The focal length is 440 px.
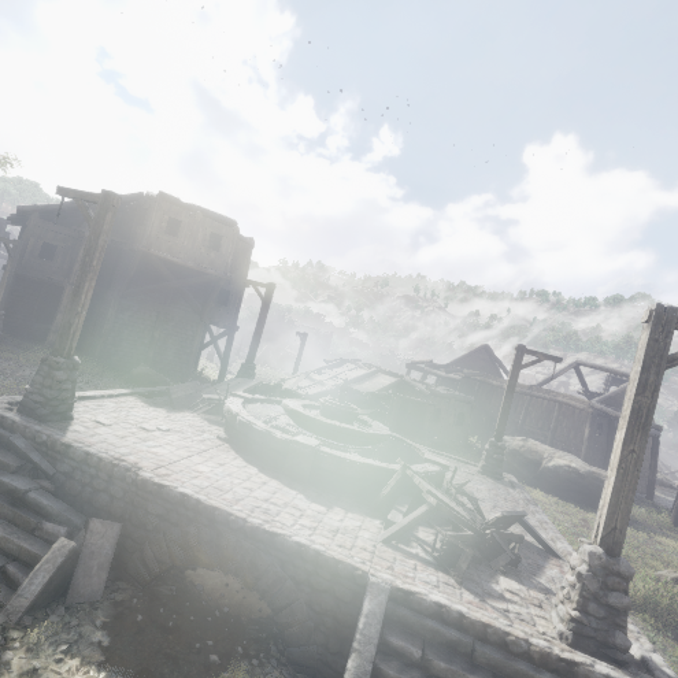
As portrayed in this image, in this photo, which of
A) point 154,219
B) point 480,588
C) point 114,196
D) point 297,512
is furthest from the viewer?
point 154,219

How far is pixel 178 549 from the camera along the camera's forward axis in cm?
684

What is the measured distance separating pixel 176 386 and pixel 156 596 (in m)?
6.63

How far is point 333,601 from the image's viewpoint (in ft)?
20.9

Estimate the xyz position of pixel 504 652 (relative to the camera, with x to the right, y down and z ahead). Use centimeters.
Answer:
(204, 392, 594)

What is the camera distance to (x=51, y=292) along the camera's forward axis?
26.7m

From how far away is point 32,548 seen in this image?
6215 mm

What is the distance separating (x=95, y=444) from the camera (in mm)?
7983

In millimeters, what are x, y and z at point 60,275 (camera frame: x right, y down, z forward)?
(-15469, -3493, 22909)

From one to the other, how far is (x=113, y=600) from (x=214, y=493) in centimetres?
201

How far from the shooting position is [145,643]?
593cm

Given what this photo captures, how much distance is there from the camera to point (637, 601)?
41.4 ft

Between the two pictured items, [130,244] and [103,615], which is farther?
[130,244]

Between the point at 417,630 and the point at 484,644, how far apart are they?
83 cm

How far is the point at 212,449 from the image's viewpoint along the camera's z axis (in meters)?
9.79

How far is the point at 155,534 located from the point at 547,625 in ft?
19.4

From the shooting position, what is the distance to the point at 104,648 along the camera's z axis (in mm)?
5615

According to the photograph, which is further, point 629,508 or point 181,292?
point 181,292

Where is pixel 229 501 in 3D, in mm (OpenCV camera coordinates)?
(-1870, 2714, 7379)

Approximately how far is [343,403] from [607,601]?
288 inches

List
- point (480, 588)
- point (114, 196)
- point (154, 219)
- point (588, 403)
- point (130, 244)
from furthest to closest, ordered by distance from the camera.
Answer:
point (588, 403)
point (130, 244)
point (154, 219)
point (114, 196)
point (480, 588)

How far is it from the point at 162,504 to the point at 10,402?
443 cm

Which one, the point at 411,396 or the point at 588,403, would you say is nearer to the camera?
the point at 411,396
